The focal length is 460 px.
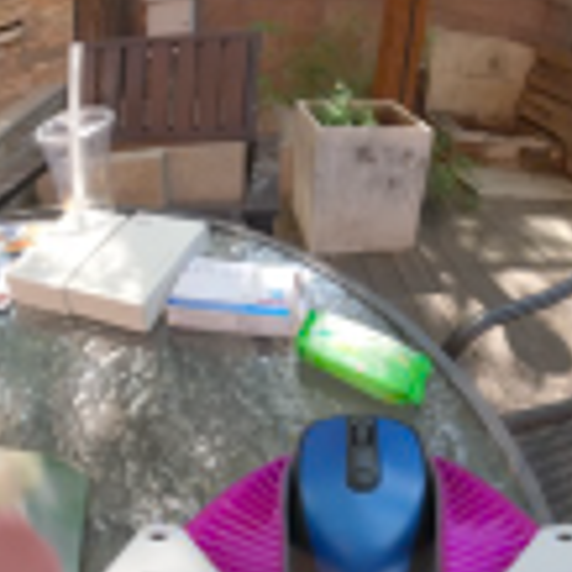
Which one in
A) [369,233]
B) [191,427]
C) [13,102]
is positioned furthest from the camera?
[13,102]

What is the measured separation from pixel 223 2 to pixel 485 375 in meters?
2.769

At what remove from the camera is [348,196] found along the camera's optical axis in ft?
5.246

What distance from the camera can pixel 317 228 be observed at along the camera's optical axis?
1.661m

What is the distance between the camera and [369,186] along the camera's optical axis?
158.4cm

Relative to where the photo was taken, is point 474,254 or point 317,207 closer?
point 317,207

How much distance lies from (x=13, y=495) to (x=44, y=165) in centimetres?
88.5

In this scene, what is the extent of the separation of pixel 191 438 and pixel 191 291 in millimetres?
119

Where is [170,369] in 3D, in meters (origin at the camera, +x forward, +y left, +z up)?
(0.308, 0.081, -0.057)

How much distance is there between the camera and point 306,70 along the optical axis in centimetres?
298.7

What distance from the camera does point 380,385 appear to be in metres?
0.284

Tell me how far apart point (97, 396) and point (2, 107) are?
3.304 metres

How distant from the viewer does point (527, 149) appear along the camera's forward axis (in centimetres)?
258.6

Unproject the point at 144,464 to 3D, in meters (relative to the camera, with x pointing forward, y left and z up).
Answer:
(0.248, 0.086, -0.103)

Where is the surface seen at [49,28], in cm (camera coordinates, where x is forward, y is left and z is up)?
(237.3, 165.1, 167.8)

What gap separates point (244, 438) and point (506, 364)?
129.1 centimetres

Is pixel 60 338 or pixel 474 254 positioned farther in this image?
pixel 474 254

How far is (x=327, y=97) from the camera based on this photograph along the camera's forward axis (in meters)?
3.114

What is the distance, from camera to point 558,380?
1.263 meters

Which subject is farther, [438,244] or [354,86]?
[354,86]

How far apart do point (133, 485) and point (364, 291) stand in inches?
9.37

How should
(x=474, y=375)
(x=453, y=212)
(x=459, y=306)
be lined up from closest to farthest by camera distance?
(x=474, y=375), (x=459, y=306), (x=453, y=212)

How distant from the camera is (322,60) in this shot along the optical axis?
9.669 feet
